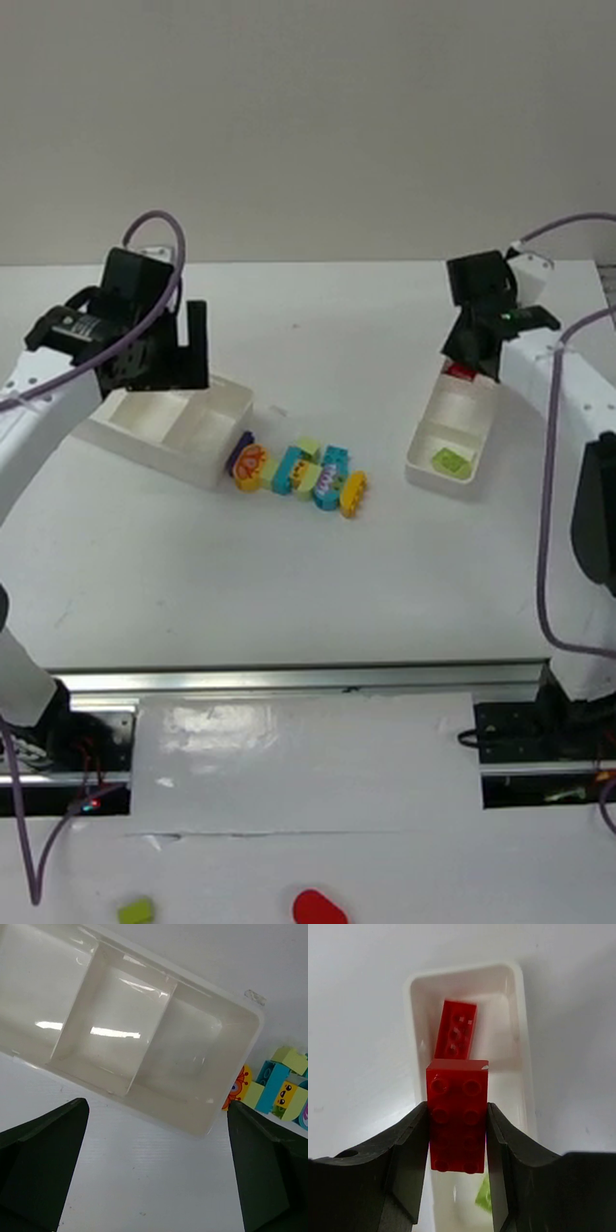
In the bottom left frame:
1. The wide container at (246,1015) sits on which side of the fingers, left or right?
right
2. Is the wide container at (246,1015) still farther away than 10 cm along the line the tool tip is pointing? Answer yes or no.
yes
